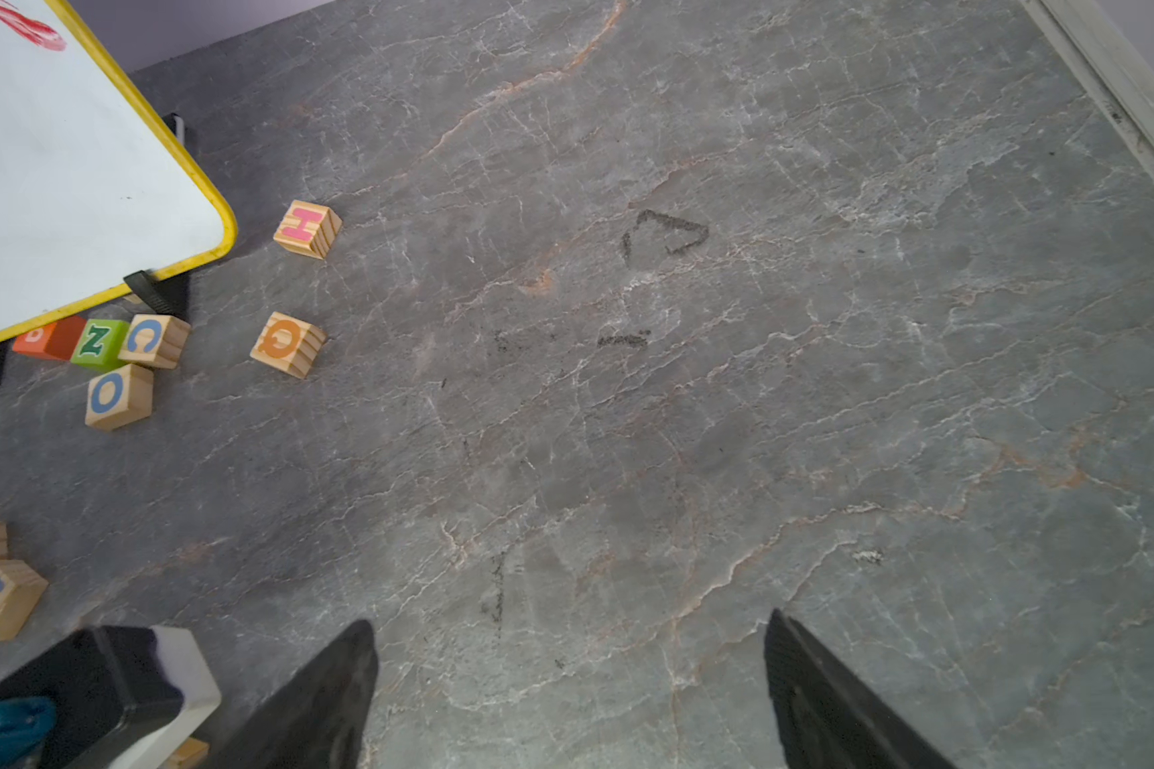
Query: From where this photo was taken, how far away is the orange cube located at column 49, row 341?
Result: 298 mm
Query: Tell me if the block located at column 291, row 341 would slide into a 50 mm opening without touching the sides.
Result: Yep
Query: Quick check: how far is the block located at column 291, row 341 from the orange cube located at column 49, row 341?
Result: 184 mm
